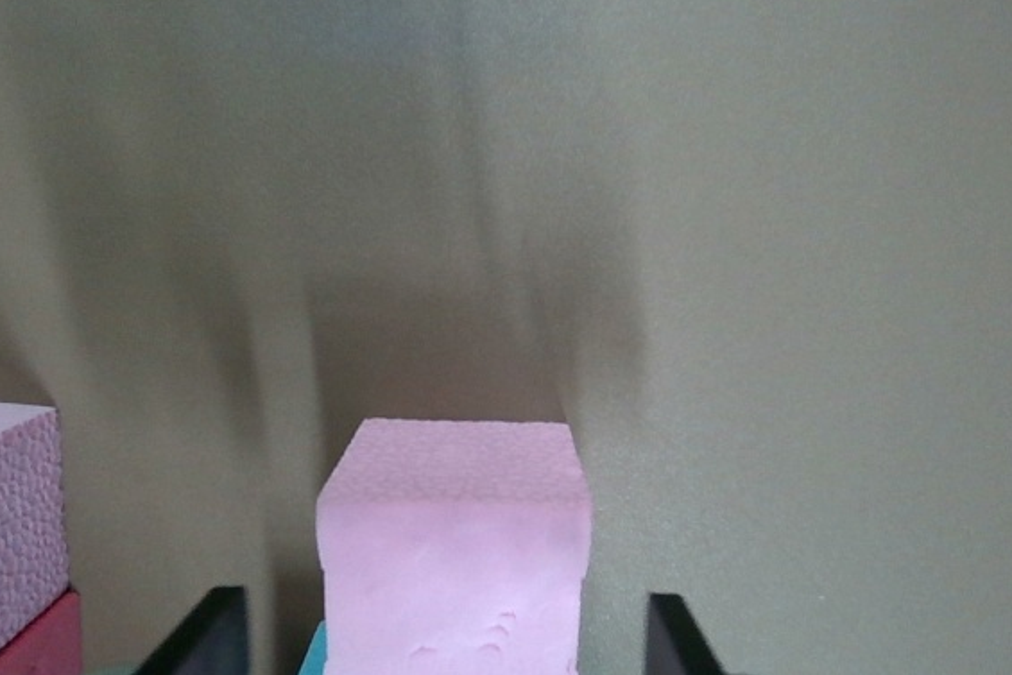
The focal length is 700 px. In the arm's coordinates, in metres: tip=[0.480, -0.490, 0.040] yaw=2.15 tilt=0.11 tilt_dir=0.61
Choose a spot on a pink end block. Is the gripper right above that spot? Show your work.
Pink end block: at (452, 611)
Where the gripper would land: (449, 629)
Offset right in the picture ≈ 0.003 m
Offset up in the picture ≈ 0.015 m
Picture right, in the arm's axes = (cos(yaw), sin(yaw)) = (cos(2.15), sin(2.15)) = (-0.547, 0.837)
Picture up, in the arm's axes = (-sin(yaw), cos(yaw)) = (-0.837, -0.547)
Move = offset right · picture right + offset up · picture up = 0.003 · (-0.547, 0.837) + 0.015 · (-0.837, -0.547) = (-0.014, -0.006) m
New position = tip + move = (0.480, -0.490) + (-0.014, -0.006) = (0.466, -0.496) m
Distance to move = √((-0.014)² + (-0.006)²) = 0.015 m
Lined up (within 0.02 m)? 0.015 < 0.02, so yes
